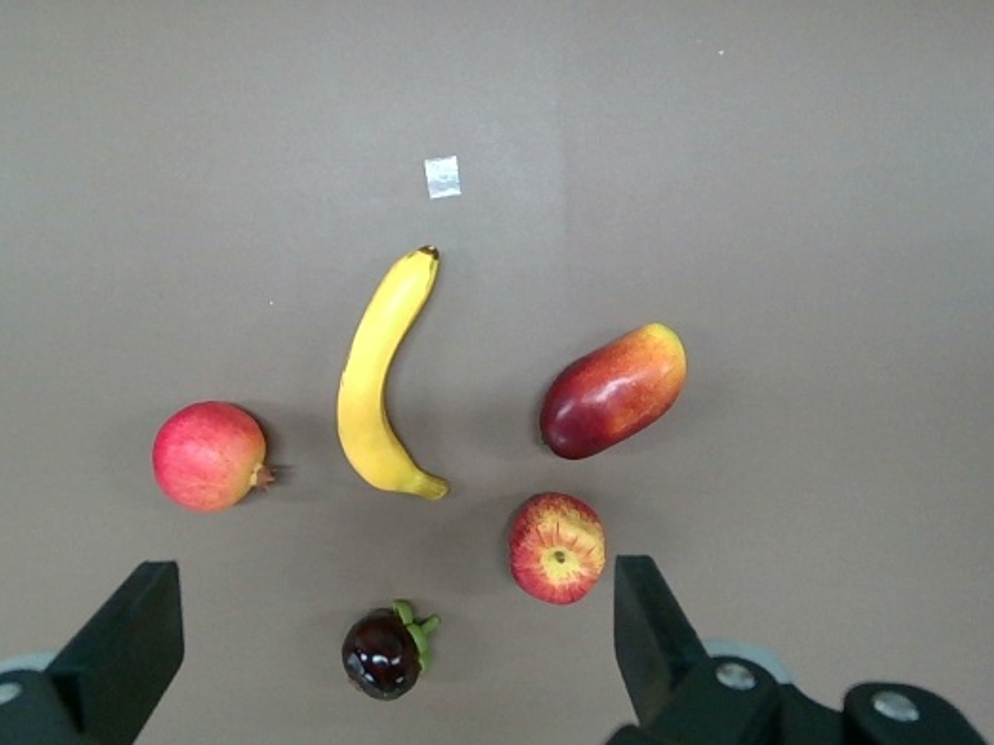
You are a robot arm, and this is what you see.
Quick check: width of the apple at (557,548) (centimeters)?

The estimated width of the apple at (557,548) is 6.6 cm.

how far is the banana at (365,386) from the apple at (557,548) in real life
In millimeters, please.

The actual distance between the apple at (557,548) and the banana at (365,386) is close to 176 mm.

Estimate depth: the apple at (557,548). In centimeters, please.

From where the picture was taken, the apple at (557,548) is about 50.6 cm away.

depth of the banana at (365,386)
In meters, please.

The banana at (365,386) lies at roughly 0.536 m from the camera.

